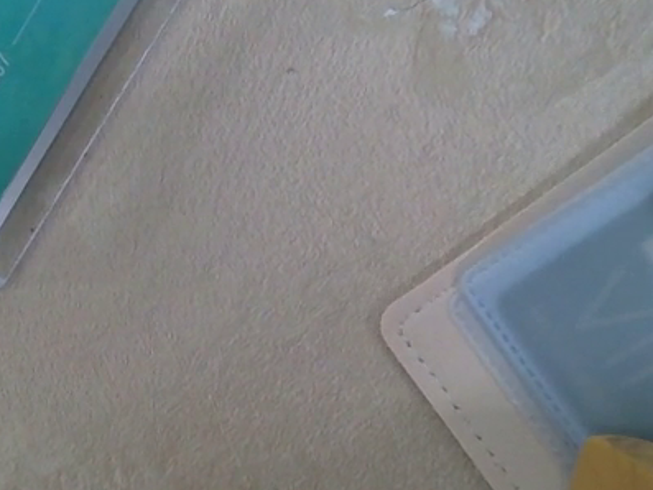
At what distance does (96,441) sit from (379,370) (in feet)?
0.19

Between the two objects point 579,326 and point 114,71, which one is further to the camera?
point 114,71

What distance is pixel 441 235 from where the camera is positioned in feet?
0.37

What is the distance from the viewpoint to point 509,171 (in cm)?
11.1

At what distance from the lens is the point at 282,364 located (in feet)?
0.38

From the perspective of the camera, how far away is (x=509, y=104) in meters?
0.11

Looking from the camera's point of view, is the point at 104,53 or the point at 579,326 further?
the point at 104,53

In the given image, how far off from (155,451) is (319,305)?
0.04 metres

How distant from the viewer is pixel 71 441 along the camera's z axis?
0.13 metres

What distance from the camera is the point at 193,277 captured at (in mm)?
122

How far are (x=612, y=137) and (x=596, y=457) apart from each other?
49 mm

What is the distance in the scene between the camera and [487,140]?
0.11 meters

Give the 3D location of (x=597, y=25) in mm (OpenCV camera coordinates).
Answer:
(44, -36, 109)

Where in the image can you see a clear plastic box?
[10, 234]

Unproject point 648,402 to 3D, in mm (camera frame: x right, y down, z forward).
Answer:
(46, 23, 99)

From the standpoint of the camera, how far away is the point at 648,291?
101 mm

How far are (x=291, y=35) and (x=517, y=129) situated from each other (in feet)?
0.14
